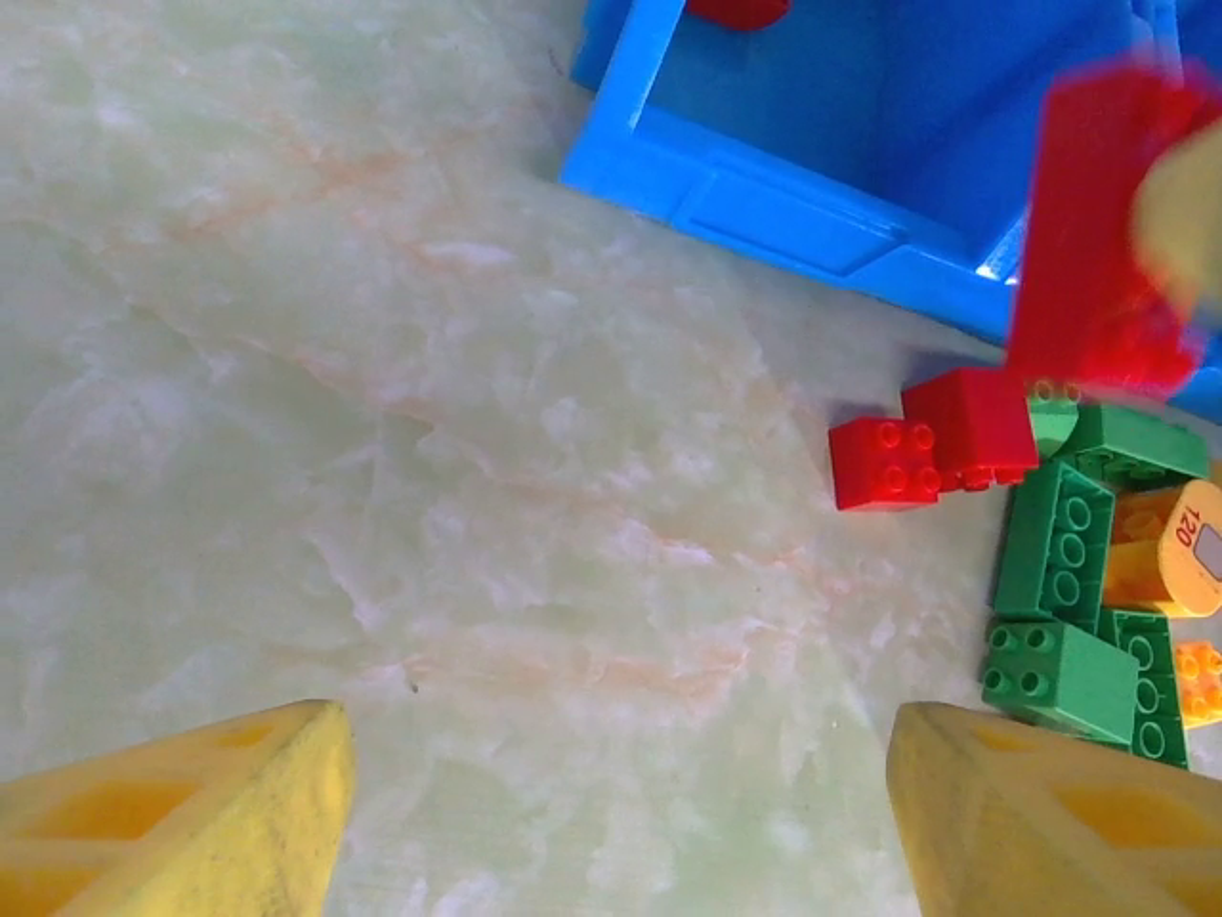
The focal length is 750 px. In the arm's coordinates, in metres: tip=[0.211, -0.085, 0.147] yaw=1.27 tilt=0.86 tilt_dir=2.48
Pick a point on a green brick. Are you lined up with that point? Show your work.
Green brick: at (1054, 677)
Going straight down, the gripper lands at: (440, 678)
Error right in the picture ≈ 0.208 m
Error up in the picture ≈ 0.002 m
Picture right, in the arm's axes = (cos(yaw), sin(yaw)) = (cos(1.27), sin(1.27)) = (0.296, 0.955)
Picture up, in the arm's axes = (-sin(yaw), cos(yaw)) = (-0.955, 0.296)
Move = error right × picture right + error up × picture up = 0.208 × (0.296, 0.955) + 0.002 × (-0.955, 0.296) = (0.060, 0.199) m
Target = tip + move = (0.211, -0.085) + (0.060, 0.199) = (0.271, 0.114) m
Distance to move = √(0.060² + 0.199²) = 0.208 m
Lined up (within 0.02 m)? 0.208 ≥ 0.02, so no
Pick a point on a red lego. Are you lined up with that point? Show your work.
Red lego: at (881, 453)
Going straight down, the gripper lands at: (440, 678)
Error right in the picture ≈ 0.146 m
Error up in the picture ≈ 0.079 m
Picture right, in the arm's axes = (cos(yaw), sin(yaw)) = (cos(1.27), sin(1.27)) = (0.296, 0.955)
Picture up, in the arm's axes = (-sin(yaw), cos(yaw)) = (-0.955, 0.296)
Move = error right × picture right + error up × picture up = 0.146 × (0.296, 0.955) + 0.079 × (-0.955, 0.296) = (-0.032, 0.163) m
Target = tip + move = (0.211, -0.085) + (-0.032, 0.163) = (0.179, 0.078) m
Distance to move = √((-0.032)² + 0.163²) = 0.166 m
Lined up (within 0.02 m)? 0.166 ≥ 0.02, so no
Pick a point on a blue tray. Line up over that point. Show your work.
Blue tray: at (846, 144)
Going straight down, the gripper lands at: (440, 678)
Error right in the picture ≈ 0.155 m
Error up in the picture ≈ 0.221 m
Picture right, in the arm's axes = (cos(yaw), sin(yaw)) = (cos(1.27), sin(1.27)) = (0.296, 0.955)
Picture up, in the arm's axes = (-sin(yaw), cos(yaw)) = (-0.955, 0.296)
Move = error right × picture right + error up × picture up = 0.155 × (0.296, 0.955) + 0.221 × (-0.955, 0.296) = (-0.165, 0.213) m
Target = tip + move = (0.211, -0.085) + (-0.165, 0.213) = (0.046, 0.128) m
Distance to move = √((-0.165)² + 0.213²) = 0.269 m
Lined up before the move (within 0.02 m)? 0.269 ≥ 0.02, so no
